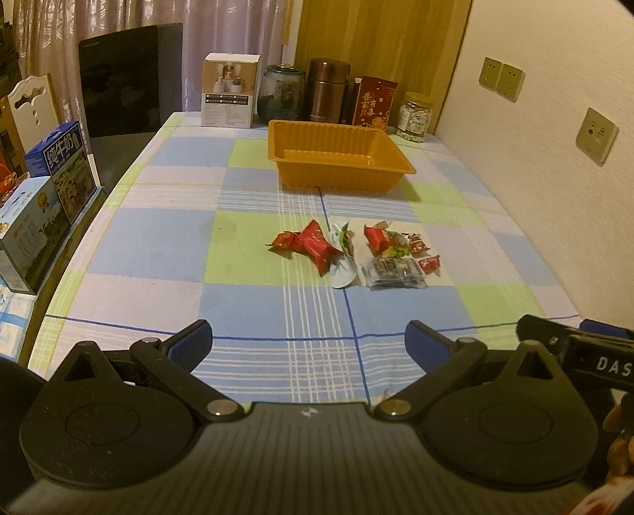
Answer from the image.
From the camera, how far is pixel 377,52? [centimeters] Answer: 71.1 cm
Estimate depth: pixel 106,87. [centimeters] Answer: 70.2 cm
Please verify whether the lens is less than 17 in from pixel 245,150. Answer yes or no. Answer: No
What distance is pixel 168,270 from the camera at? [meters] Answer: 0.353 m
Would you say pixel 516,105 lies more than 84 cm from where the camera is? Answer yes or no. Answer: No
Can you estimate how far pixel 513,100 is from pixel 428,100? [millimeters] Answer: 273 mm
